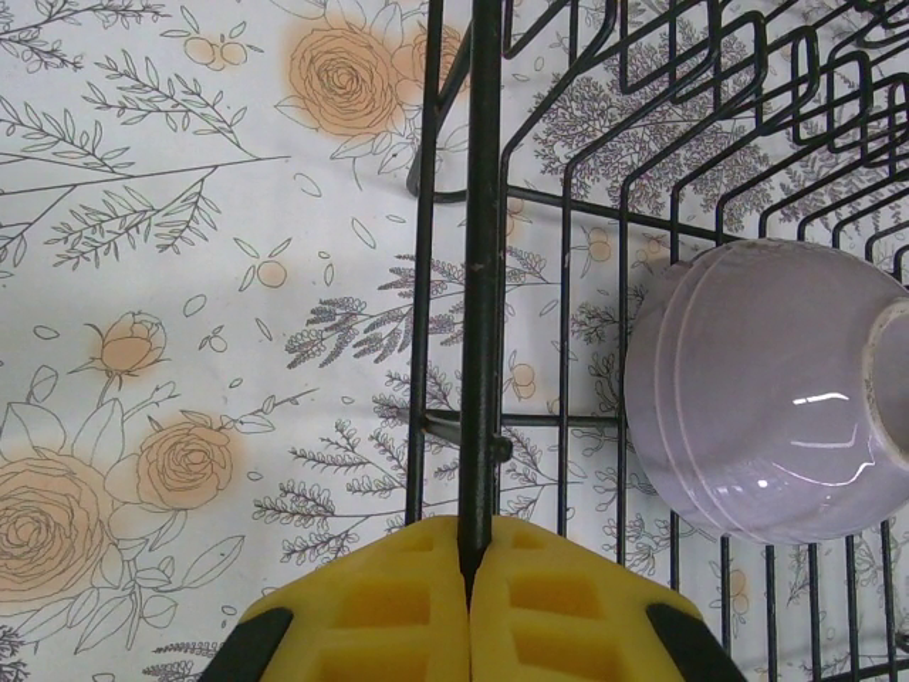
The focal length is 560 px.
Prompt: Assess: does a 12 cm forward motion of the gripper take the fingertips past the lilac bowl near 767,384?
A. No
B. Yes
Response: B

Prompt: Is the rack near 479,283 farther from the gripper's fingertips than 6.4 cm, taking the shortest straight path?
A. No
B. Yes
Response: A

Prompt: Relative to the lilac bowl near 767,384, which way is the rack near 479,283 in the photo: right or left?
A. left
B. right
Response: A

